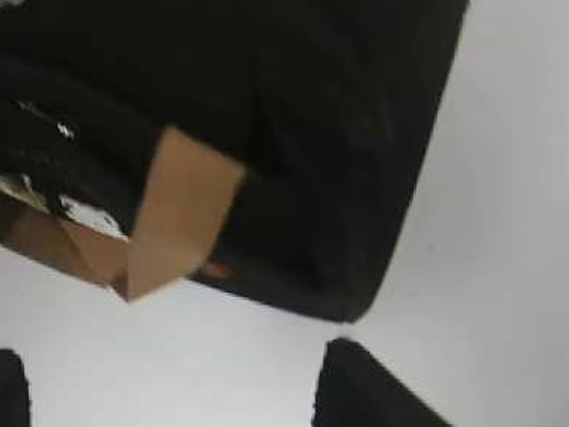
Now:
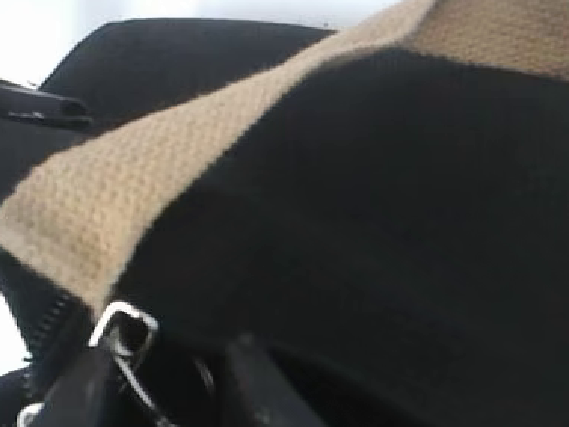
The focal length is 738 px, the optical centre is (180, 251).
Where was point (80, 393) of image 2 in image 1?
on the gripper
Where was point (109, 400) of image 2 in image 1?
on the gripper
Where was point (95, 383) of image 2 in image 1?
on the gripper
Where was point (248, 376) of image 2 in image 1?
on the gripper
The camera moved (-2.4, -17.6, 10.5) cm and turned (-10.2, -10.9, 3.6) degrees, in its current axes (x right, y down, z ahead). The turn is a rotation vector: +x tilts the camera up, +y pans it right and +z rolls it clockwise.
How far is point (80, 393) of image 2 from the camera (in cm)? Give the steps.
Same point in image 1: it moves with the camera, so can't triangulate
Depth ≈ 9.9 cm
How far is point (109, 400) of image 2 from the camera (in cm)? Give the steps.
Same point in image 1: it moves with the camera, so can't triangulate
Depth ≈ 10.2 cm
